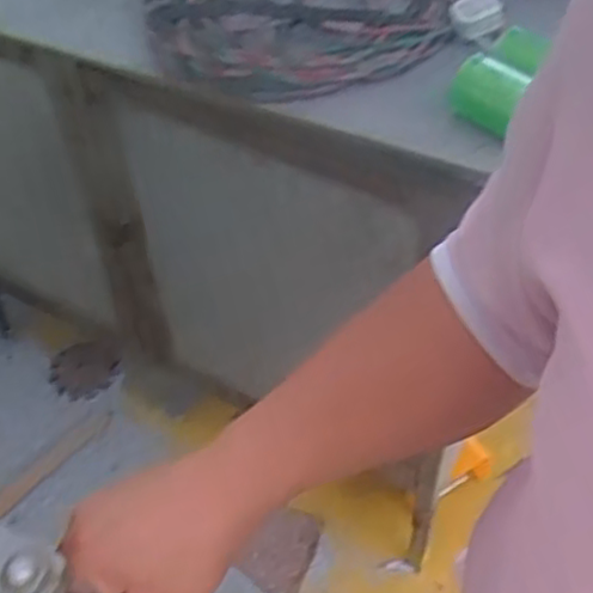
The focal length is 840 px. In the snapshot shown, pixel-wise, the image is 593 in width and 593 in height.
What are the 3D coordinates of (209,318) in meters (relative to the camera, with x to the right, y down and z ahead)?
(-0.111, 0.028, 1.086)

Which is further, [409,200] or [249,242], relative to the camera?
[249,242]

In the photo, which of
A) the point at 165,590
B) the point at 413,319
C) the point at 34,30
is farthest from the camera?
the point at 34,30

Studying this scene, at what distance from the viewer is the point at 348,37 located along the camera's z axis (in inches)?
33.38

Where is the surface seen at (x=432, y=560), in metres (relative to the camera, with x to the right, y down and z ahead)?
(0.234, 0.455, 1.453)

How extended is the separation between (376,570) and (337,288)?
733mm

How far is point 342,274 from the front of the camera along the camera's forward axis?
0.913 meters

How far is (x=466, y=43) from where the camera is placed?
0.862m

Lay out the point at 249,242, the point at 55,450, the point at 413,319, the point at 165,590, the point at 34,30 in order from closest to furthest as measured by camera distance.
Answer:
the point at 165,590 < the point at 413,319 < the point at 249,242 < the point at 34,30 < the point at 55,450

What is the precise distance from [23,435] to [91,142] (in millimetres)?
816

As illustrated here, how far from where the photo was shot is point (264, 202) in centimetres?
87.5

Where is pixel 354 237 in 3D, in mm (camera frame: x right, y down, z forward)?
(61, -62, 881)

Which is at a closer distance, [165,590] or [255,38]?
[165,590]

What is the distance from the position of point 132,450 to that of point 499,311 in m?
1.325

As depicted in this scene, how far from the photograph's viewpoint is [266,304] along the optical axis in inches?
39.65

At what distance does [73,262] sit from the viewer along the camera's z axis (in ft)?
4.119

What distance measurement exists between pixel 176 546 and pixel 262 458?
0.204 ft

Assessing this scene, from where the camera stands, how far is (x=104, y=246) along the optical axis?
1190 millimetres

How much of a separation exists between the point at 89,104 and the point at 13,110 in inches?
5.08

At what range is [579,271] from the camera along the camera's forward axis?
0.992ft

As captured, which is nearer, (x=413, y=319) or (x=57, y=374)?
(x=413, y=319)

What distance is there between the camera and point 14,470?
1650 millimetres

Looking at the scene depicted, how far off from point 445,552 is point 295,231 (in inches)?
31.78
